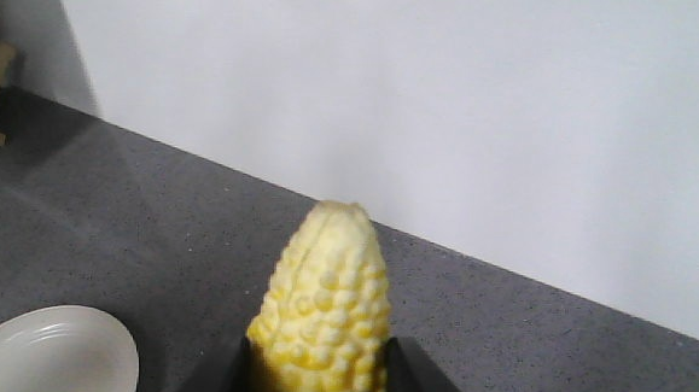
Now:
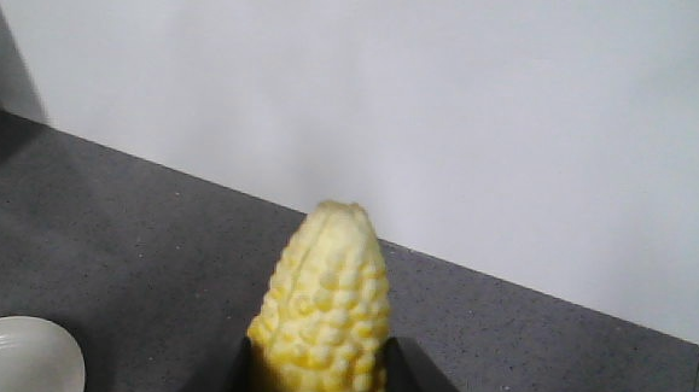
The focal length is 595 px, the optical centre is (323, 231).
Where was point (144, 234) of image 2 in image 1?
[194, 229]
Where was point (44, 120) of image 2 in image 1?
[94, 111]
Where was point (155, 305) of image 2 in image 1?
[205, 300]
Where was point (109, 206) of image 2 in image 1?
[158, 200]
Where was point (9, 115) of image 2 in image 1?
[59, 106]
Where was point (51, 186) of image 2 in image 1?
[101, 178]
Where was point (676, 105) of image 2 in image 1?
out of view
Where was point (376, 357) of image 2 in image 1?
on the gripper
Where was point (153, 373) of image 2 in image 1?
hidden
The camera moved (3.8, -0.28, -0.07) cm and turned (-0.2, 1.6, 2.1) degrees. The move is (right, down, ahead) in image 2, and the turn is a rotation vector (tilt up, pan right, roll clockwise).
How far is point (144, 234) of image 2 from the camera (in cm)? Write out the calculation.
Same point in image 1: (194, 229)
Lens distortion: small
With the camera's turn undone = (194, 229) rotated by (0.2, -1.6, -2.1) degrees = (176, 232)
Disparity in x = 176 − 144 = 32 px
Pixels from centre = 176 − 323 = -147 px
Depth = (focal length × move right − pixels from centre × move ahead) ÷ disparity = (595 × 3.8 − (-147) × (-0.07)) ÷ 32 = (2261 − 10.29) ÷ 32 = 2250.71 ÷ 32 = 70.3 cm
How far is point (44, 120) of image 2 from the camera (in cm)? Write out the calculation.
Same point in image 1: (94, 111)
Lens distortion: small
With the camera's turn undone = (94, 111) rotated by (0.2, -1.6, -2.1) degrees = (70, 116)
Disparity in x = 70 − 44 = 26 px
Pixels from centre = 70 − 323 = -253 px
Depth = (focal length × move right − pixels from centre × move ahead) ÷ disparity = (595 × 3.8 − (-253) × (-0.07)) ÷ 26 = (2261 − 17.71) ÷ 26 = 2243.29 ÷ 26 = 86.3 cm
